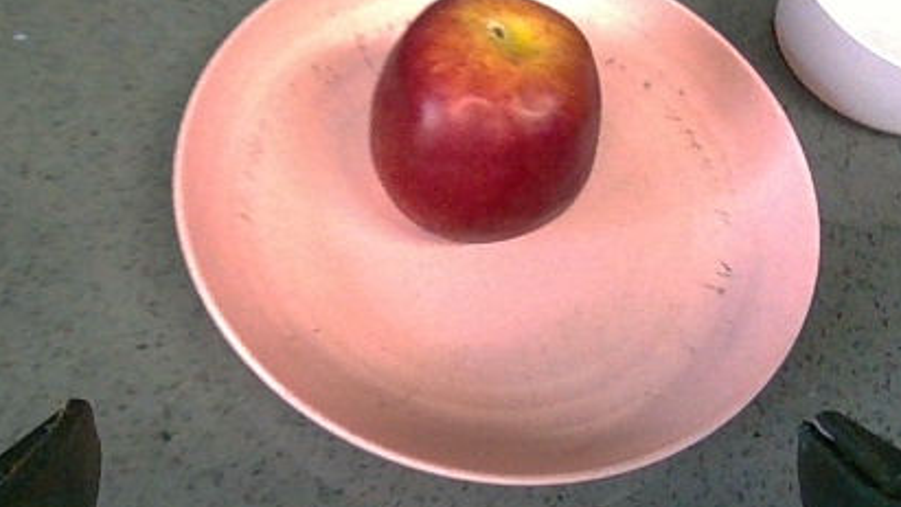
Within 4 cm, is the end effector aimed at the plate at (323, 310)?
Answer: no
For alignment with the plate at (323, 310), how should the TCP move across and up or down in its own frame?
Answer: You'd move 22 mm to the left and 99 mm down.
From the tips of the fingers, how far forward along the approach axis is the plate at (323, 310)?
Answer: I'd say 176 mm.
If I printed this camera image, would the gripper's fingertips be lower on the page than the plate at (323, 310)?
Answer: Yes.
